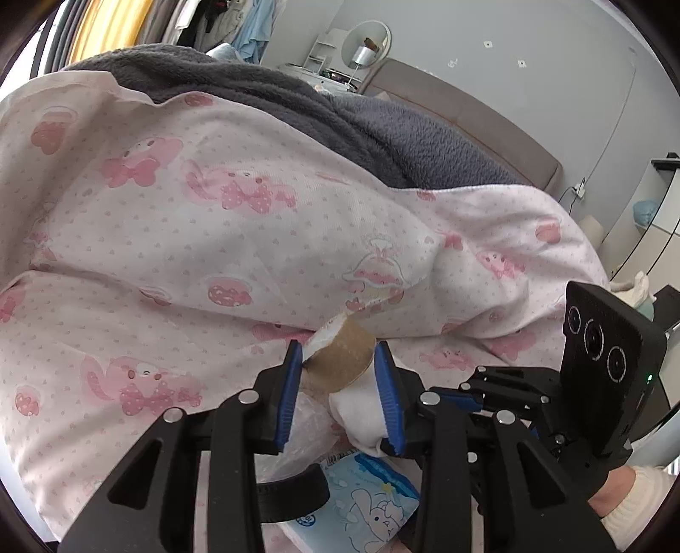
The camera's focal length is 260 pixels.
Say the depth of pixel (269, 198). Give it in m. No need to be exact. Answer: 0.16 m
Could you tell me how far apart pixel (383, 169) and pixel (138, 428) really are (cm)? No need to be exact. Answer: 33 cm
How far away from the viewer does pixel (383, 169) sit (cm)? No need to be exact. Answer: 28 cm
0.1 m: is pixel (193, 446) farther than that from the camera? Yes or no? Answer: No
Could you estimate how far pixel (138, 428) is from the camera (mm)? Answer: 90 mm
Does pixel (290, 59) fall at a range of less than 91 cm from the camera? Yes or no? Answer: No
